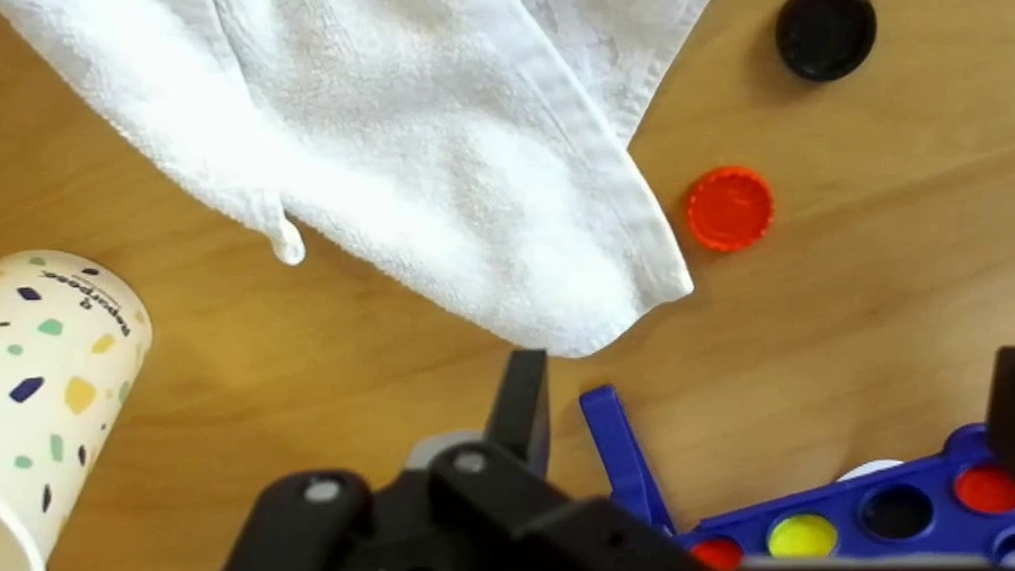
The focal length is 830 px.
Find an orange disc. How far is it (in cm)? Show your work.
Location: (731, 199)
Edge pixels: (686, 209), (772, 209)
Apparent span = 772 - 686 = 86 px
True span ≈ 3.1 cm
Distance from the camera = focal length × true span / apparent span = 830 × 3.1 / 86 = 29.9 cm
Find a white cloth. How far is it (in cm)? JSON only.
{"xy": [270, 8], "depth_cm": 24.1}
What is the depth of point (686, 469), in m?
0.371
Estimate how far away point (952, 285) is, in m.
0.327
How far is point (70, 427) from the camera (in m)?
0.251
